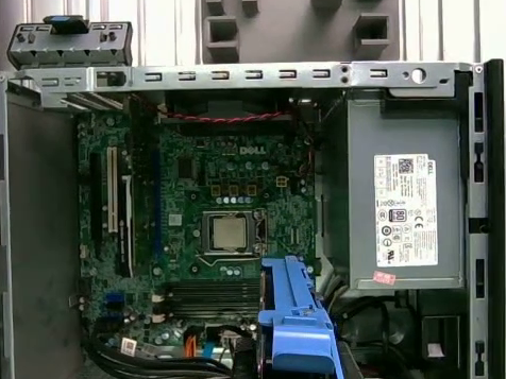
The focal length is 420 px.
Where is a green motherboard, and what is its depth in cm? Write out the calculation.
Location: (186, 202)
Edges: (80, 229), (314, 223)
Apparent size = √((314 - 80)² + (229 - 223)²) = 234 px
Physical size ≈ 24.0 cm
Depth = focal length · physical size / apparent size = 420 · 24.0 / 234 = 43.1 cm
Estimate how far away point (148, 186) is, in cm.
39.5
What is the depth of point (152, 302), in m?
0.430
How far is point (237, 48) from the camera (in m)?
0.421
